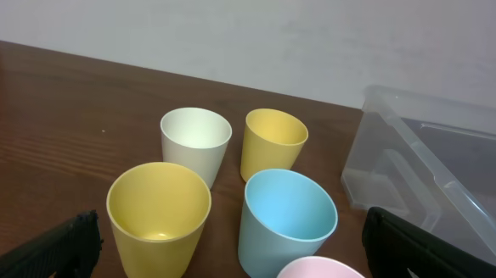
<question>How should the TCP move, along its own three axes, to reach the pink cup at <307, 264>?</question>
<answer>right: 6.1 centimetres, down: 10.7 centimetres and forward: 6.5 centimetres</answer>
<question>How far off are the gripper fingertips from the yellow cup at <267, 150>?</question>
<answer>21.4 centimetres</answer>
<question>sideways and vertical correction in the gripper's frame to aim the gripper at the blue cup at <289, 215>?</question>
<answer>right: 6.3 centimetres and down: 12.7 centimetres</answer>
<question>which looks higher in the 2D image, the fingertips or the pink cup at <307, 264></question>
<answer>the fingertips</answer>
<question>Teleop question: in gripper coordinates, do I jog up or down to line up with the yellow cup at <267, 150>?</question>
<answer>down</answer>
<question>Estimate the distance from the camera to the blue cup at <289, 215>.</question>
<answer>27.2 centimetres</answer>
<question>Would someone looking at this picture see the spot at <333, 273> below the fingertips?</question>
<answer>yes</answer>
